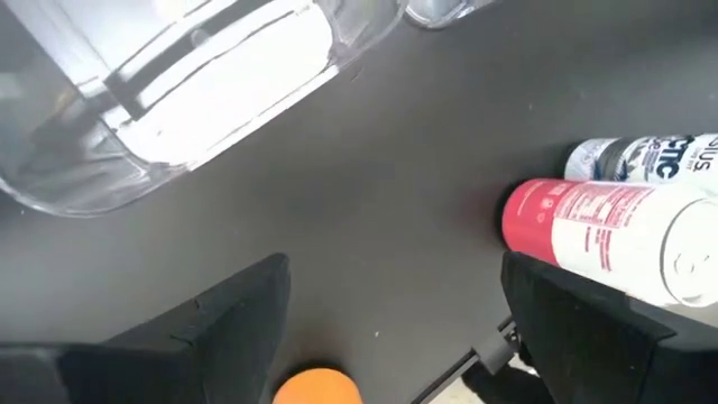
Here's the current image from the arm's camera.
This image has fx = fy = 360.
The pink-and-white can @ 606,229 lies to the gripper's right.
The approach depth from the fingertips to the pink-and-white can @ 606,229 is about 9 cm.
